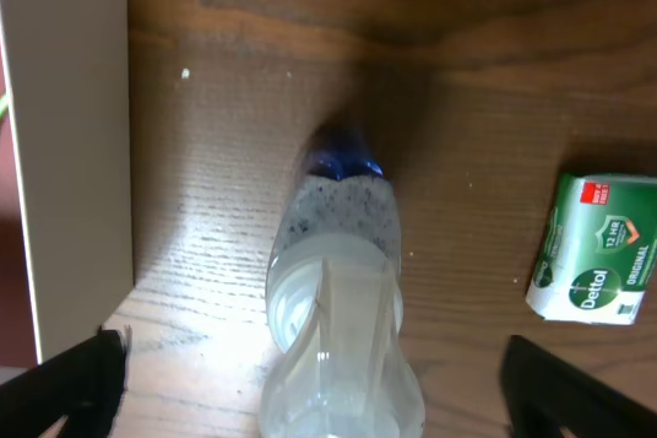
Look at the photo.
<question>If the picture were gradually cropped from its left side, which of the bottle at pixel column 341, row 388 or the green packet at pixel column 611, row 219 would survive longer?</question>
<answer>The green packet.</answer>
<question>Asked to hand over the right-hand one of the two as seen in the picture, which would you give, the green packet at pixel column 611, row 219 or the bottle at pixel column 341, row 388?</question>
<answer>The green packet.</answer>
<question>Which would a lidar pulse from the camera bounce back from sooner: the bottle at pixel column 341, row 388 or the green packet at pixel column 611, row 219?</question>
<answer>The bottle.</answer>
